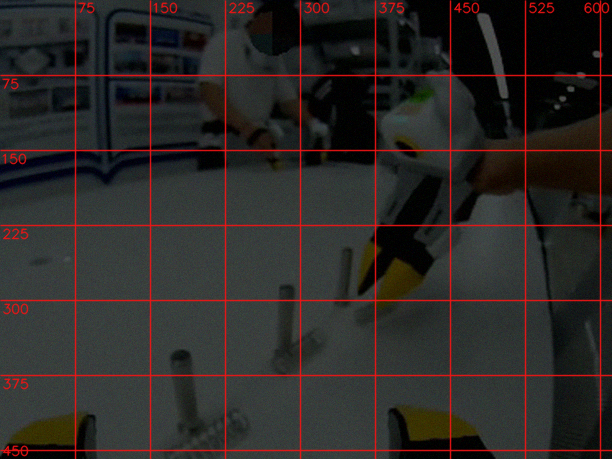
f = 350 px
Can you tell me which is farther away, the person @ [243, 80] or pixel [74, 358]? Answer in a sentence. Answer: Given the person @ [243, 80] and pixel [74, 358], the farther one from the lens is the person @ [243, 80].
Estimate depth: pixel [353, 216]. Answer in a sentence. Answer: In this image, the depth of pixel [353, 216] is roughly 2.3ft.
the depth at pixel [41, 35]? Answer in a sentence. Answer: The camera is separated from pixel [41, 35] by 4.6ft.
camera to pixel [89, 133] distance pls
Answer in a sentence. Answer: From the lens, pixel [89, 133] is about 6.1ft away.
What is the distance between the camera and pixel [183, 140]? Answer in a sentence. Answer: By my estimate, pixel [183, 140] is 8.1ft from the camera.
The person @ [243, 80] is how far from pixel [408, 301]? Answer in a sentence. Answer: The Euclidean distance from pixel [408, 301] to the person @ [243, 80] measures 4.1ft.
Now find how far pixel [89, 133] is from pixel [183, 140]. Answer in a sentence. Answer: As the crow flies, pixel [183, 140] to pixel [89, 133] is 2.5ft.
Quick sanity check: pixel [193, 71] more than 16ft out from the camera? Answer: no
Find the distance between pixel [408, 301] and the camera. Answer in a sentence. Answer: By my estimate, pixel [408, 301] is 1.2ft from the camera.
